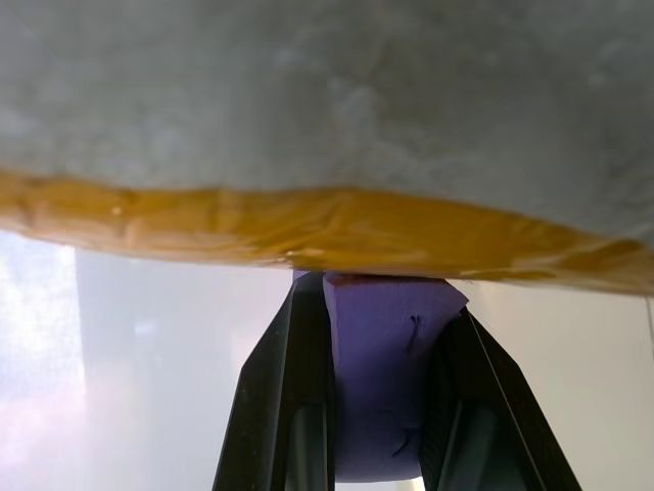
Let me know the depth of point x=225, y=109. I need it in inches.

Approximately 2.2 in

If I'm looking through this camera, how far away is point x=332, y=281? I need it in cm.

Approximately 6.7 cm

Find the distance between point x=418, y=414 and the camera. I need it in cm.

Approximately 7.3 cm

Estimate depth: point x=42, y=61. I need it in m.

Approximately 0.053 m

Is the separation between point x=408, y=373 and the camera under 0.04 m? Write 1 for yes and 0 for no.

0

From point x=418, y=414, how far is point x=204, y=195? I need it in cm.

Approximately 5.4 cm

